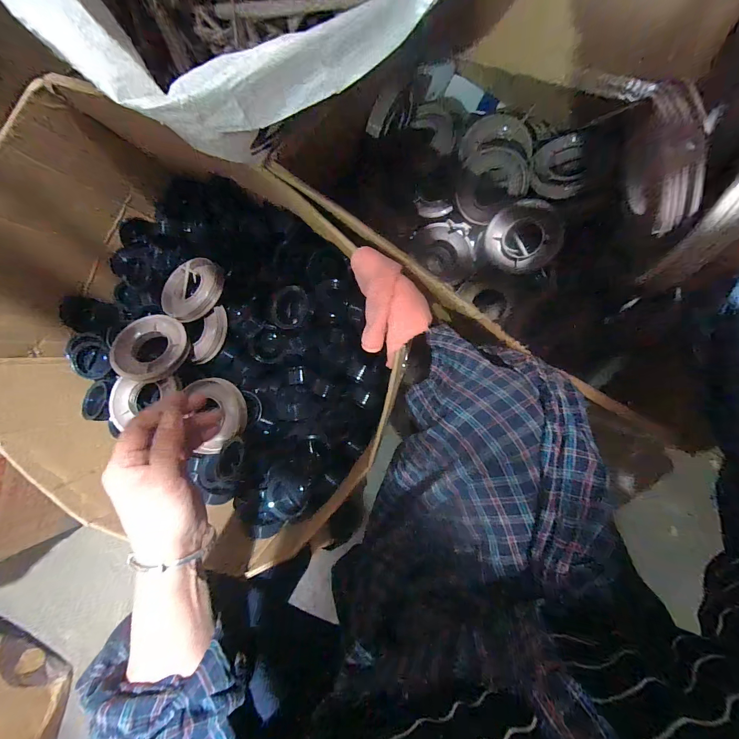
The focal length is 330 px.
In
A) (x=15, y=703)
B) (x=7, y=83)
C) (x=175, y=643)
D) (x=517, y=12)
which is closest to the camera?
(x=175, y=643)

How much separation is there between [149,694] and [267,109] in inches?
17.13

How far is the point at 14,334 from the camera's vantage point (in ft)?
1.82

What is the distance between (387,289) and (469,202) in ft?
1.25

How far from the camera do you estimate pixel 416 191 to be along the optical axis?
2.066ft

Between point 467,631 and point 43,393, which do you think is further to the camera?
point 43,393

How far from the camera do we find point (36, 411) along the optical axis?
21.46 inches

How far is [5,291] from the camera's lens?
539 mm

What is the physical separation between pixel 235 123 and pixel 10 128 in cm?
47.8

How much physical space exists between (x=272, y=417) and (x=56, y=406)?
0.38m

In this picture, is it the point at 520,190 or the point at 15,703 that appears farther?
the point at 15,703

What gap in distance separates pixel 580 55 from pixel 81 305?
91.8cm

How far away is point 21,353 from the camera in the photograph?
22.18 inches

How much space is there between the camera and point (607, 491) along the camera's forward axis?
25.3 cm

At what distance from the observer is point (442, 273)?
67.8 cm

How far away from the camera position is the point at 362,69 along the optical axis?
234 millimetres

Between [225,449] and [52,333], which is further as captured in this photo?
[52,333]

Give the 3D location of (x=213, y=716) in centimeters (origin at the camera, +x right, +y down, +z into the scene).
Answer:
(-12.4, 27.6, 26.3)

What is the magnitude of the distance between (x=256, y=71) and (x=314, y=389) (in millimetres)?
404

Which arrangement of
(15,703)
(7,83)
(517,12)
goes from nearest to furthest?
(517,12) → (7,83) → (15,703)

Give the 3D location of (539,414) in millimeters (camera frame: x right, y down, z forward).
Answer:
(139, 37, 271)

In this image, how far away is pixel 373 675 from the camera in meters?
0.33

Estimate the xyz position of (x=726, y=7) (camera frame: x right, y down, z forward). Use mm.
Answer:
(416, -422, 384)
